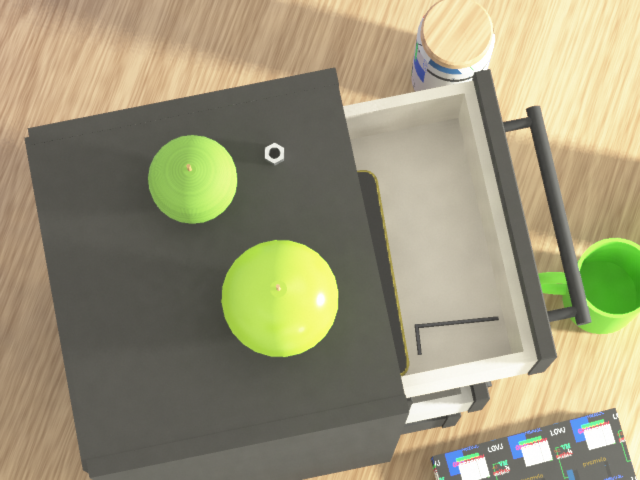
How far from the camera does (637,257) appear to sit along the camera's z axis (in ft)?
5.147

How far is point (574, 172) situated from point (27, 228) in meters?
0.508

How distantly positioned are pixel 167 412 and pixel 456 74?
1.586ft

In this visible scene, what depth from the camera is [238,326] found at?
3.820 ft

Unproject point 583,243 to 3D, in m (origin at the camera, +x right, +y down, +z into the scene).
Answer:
(0.242, 0.003, 1.642)

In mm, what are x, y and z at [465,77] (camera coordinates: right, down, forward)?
(127, -142, 1561)

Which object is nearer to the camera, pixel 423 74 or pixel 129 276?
pixel 129 276

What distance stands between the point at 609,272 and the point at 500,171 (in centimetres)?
41.1

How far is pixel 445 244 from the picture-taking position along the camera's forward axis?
132.6 cm

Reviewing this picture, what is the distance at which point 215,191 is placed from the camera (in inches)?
46.77

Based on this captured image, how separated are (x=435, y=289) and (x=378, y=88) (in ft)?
1.306

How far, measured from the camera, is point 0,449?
5.274 feet

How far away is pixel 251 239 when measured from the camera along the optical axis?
1.230 meters

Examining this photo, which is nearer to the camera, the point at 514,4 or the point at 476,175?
the point at 476,175

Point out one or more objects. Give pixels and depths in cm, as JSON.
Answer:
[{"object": "mug", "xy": [604, 284], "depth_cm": 163.0}, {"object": "jar", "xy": [451, 44], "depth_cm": 153.4}]

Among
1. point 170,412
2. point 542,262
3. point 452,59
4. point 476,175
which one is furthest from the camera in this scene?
point 542,262

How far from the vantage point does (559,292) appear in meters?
1.608

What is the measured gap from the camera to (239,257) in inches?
46.48
